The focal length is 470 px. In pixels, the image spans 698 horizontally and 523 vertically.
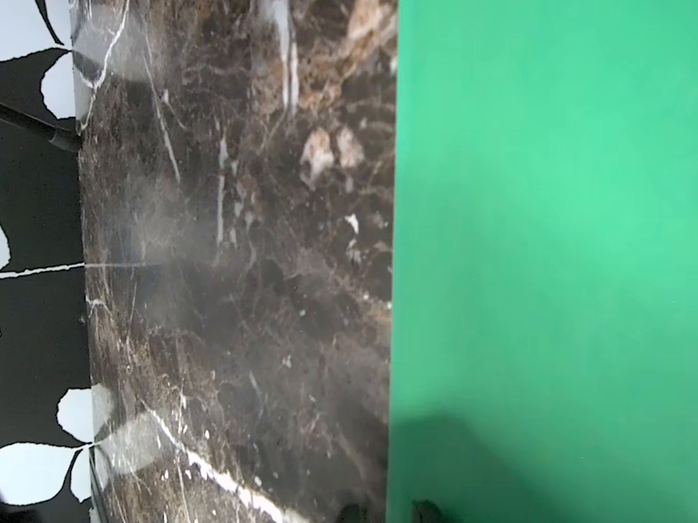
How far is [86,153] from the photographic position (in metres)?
0.457

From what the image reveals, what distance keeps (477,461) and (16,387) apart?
605mm

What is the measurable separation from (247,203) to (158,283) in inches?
5.24

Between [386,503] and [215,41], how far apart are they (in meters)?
0.152

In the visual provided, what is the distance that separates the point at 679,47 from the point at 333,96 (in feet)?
0.254

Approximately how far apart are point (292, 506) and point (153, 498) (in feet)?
0.708

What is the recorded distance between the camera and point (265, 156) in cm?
14.7

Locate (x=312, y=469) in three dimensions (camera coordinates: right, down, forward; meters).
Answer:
(-0.010, 0.055, 0.139)

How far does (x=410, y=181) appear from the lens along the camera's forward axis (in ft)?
0.310

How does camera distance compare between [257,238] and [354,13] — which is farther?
[257,238]

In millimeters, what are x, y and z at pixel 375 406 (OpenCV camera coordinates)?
(7, 31, 111)

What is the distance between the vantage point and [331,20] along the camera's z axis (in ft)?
0.369

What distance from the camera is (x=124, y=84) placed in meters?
0.301

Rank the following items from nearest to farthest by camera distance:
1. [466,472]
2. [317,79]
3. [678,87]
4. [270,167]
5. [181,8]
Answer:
[678,87], [466,472], [317,79], [270,167], [181,8]

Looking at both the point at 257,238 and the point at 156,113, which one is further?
the point at 156,113

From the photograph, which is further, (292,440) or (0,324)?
(0,324)

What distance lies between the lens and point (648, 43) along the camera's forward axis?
5.3 centimetres

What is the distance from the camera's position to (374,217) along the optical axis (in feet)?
0.345

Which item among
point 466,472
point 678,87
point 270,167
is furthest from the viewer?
point 270,167

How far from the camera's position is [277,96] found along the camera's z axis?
0.138 meters

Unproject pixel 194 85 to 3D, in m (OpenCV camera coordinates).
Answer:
(-0.062, -0.067, 0.195)

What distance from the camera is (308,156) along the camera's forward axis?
0.126m

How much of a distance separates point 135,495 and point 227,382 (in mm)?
251
